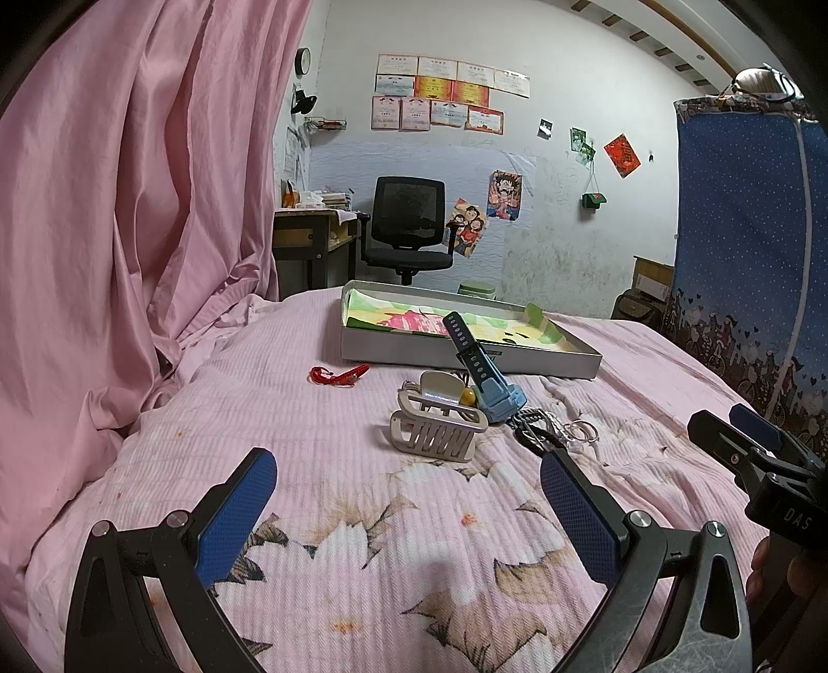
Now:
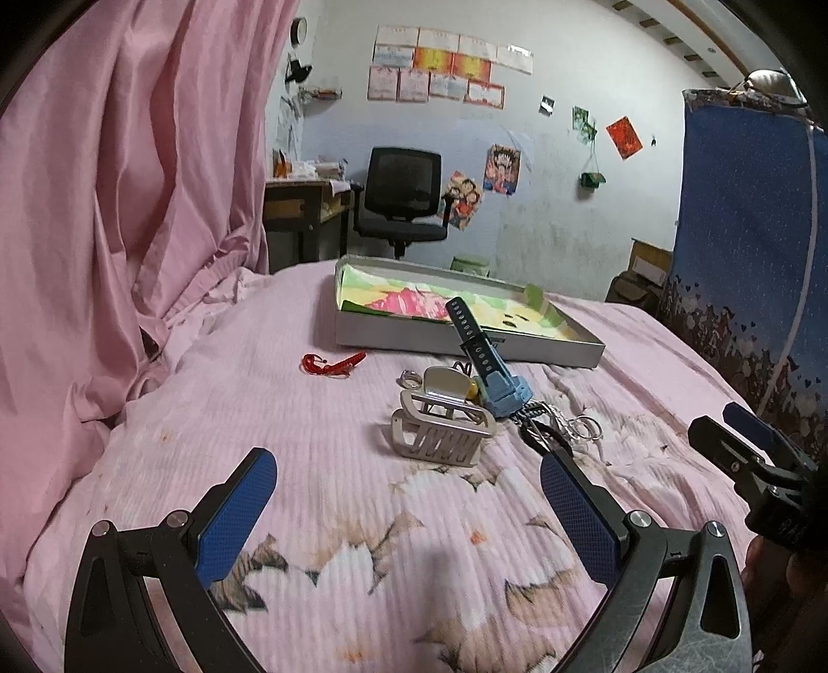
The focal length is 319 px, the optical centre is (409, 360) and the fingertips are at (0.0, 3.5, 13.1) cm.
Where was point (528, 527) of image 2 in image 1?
[518, 512]
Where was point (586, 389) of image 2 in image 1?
[583, 397]
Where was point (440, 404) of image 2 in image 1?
[436, 406]
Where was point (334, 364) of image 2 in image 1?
[339, 375]
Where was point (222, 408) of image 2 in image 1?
[233, 412]
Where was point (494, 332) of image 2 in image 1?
[491, 345]
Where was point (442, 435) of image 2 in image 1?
[436, 430]
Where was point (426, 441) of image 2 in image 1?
[421, 437]
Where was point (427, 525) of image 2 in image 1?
[421, 508]
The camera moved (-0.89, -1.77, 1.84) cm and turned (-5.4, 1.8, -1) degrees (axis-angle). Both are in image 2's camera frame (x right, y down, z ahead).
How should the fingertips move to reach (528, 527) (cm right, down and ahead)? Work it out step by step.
Match in image 1: (518, 512)
Lens distortion: too large to triangulate
Depth by eye ≈ 13.9 cm
Right of the camera ≈ 6.1 cm
Down from the camera ≈ 8.5 cm
From the fingertips = (right, down, depth) - fingertips = (6.1, 8.5, 13.9) - (0.0, 3.5, 13.1) = (6.1, 5.0, 0.8) cm
Between the fingers? no
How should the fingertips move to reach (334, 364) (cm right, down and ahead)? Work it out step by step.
Match in image 1: (339, 375)
Lens distortion: small
With the camera's turn undone = (339, 375) rotated by (5.4, -1.8, 1) degrees = (328, 344)
Parallax in y = 344 - 364 = -20 px
Pixels from centre = 344 - 360 = -16 px
Depth = (focal length · move down - pixels from centre · move ahead) / parallax = (319 · (-1.77) - (-16) · 1.84) / (-20) = (-564.63 - (-29.44)) / (-20) = -535.19 / (-20) = 26.8 cm
Right of the camera = (x - centre x) · depth / focal length = (334 - 409) · 26.8 / 319 = -6.3 cm
Down from the camera = (y - centre y) · depth / focal length = (364 - 360) · 26.8 / 319 = 0.3 cm
From the fingertips = (right, down, depth) - fingertips = (-6.3, 0.3, 26.8) - (0.0, 3.5, 13.1) = (-6.3, -3.2, 13.7) cm
Between the fingers? no
